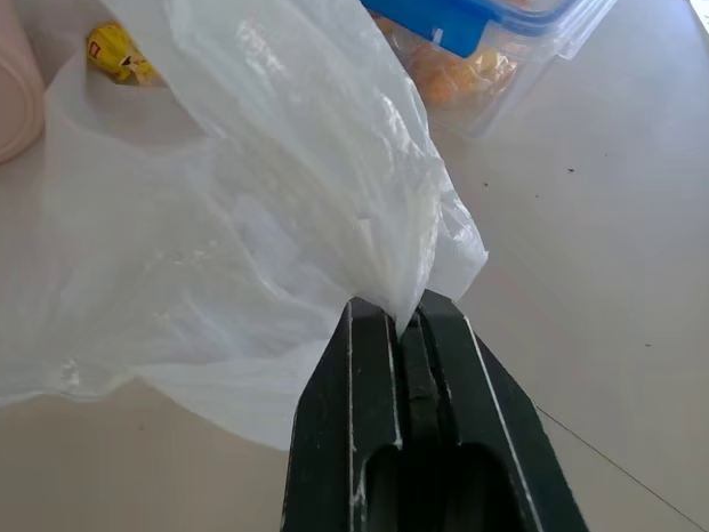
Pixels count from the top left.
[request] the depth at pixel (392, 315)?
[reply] Along the camera's viewing axis, pixel (392, 315) is 76 millimeters out.
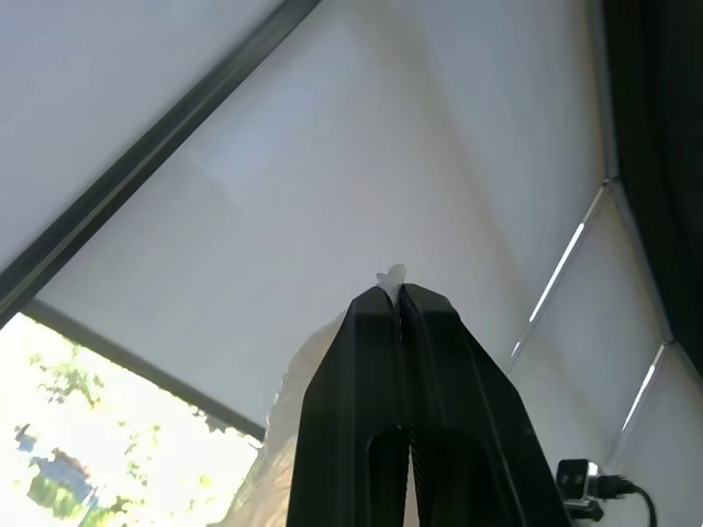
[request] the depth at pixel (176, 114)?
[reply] Along the camera's viewing axis, pixel (176, 114) is 633 millimeters out.
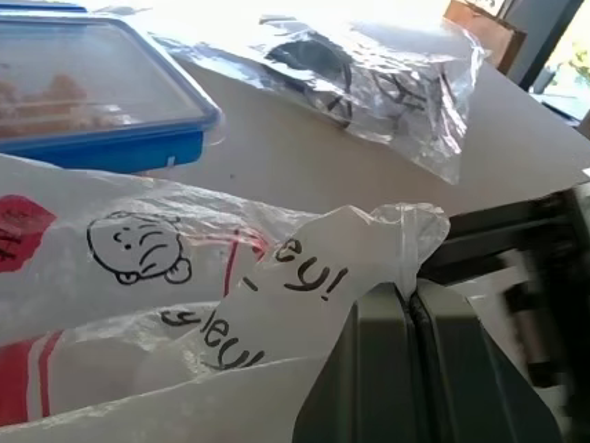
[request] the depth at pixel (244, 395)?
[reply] Along the camera's viewing axis, pixel (244, 395) is 101 millimeters out.
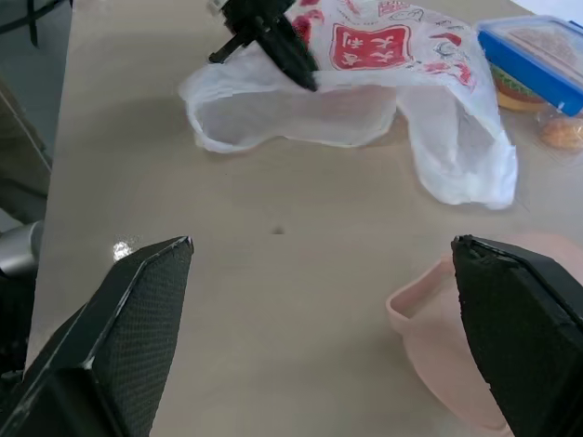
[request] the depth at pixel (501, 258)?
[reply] Along the camera's viewing axis, pixel (501, 258) is 77 millimeters out.
